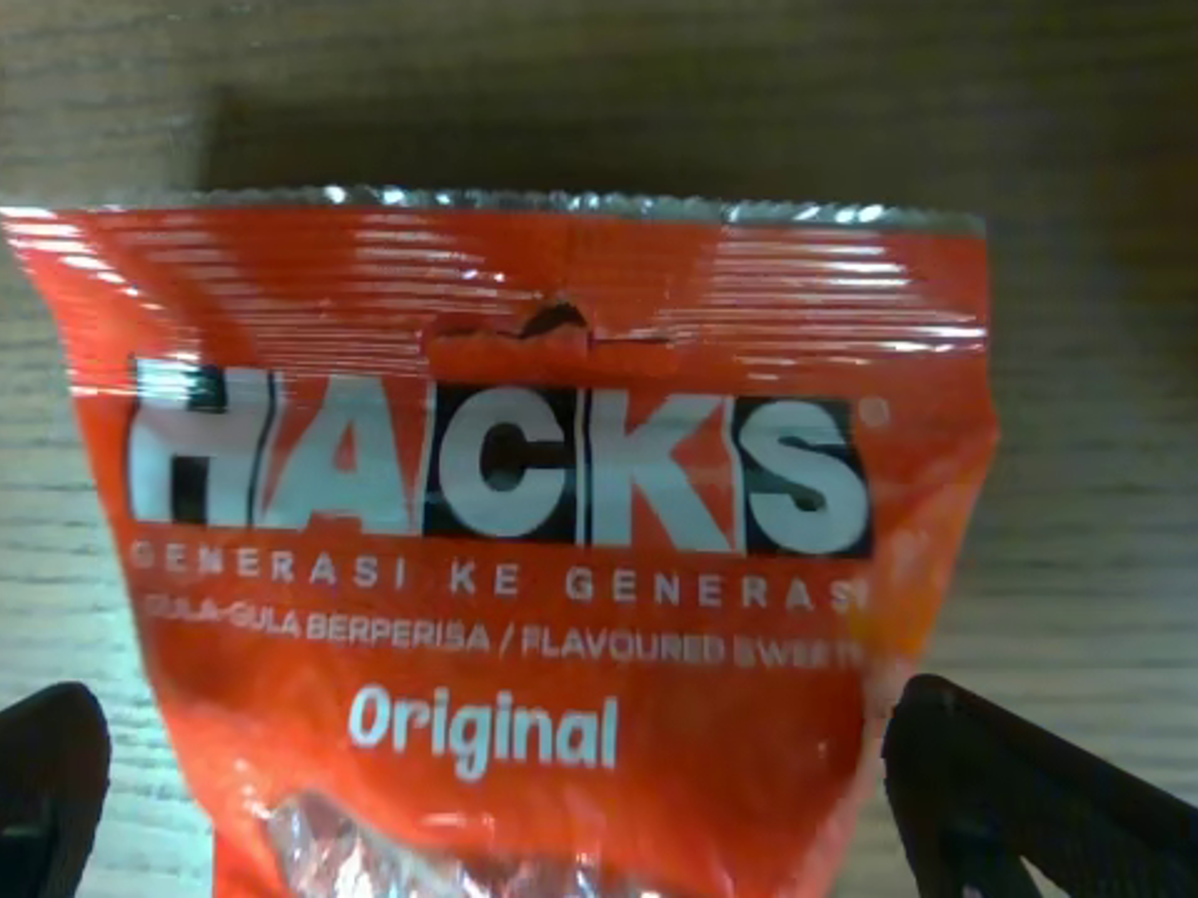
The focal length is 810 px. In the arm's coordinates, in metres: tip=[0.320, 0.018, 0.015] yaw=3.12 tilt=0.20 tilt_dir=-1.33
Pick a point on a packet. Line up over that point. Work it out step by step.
Packet: pixel (522, 475)
Going straight down, the gripper lands at: (487, 742)
Gap right in the picture ~ 0.004 m
Gap up in the picture ~ 0.032 m
Picture right, in the arm's axes = (cos(yaw), sin(yaw)) = (cos(3.12), sin(3.12)) = (-1.000, 0.022)
Picture up, in the arm's axes = (-sin(yaw), cos(yaw)) = (-0.022, -1.000)
Move = gap right * picture right + gap up * picture up = 0.004 * (-1.000, 0.022) + 0.032 * (-0.022, -1.000) = (-0.005, -0.032) m
New position = tip + move = (0.320, 0.018) + (-0.005, -0.032) = (0.315, -0.014) m
Length of the move = sqrt((-0.005)**2 + (-0.032)**2) = 0.032 m
Already lined up (within 0.02 m)? 0.032 >= 0.02, so no
